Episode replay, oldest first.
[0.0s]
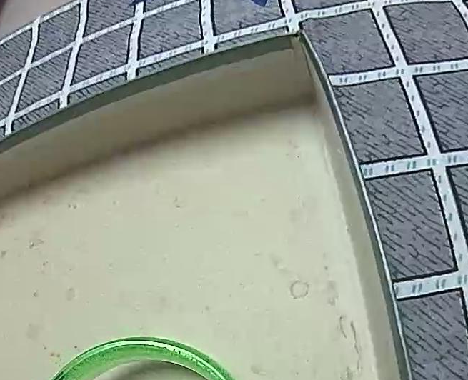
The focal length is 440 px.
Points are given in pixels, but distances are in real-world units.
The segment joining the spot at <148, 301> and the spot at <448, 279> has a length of 4.0 inches.
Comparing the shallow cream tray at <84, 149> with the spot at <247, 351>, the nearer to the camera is the spot at <247, 351>.
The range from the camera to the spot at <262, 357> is 5.1 inches.
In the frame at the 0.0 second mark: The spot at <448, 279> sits 4.9 inches from the camera.
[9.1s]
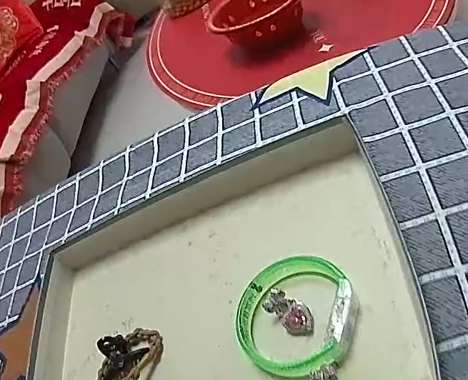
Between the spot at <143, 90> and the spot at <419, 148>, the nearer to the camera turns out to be the spot at <419, 148>.
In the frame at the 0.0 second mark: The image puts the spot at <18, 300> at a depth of 6.5 inches.
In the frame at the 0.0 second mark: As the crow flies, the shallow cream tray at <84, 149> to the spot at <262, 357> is 4.3 inches.
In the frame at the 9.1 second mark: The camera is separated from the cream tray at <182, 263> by 13.1 inches.
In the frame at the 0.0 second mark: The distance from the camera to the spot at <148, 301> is 5.8 inches.
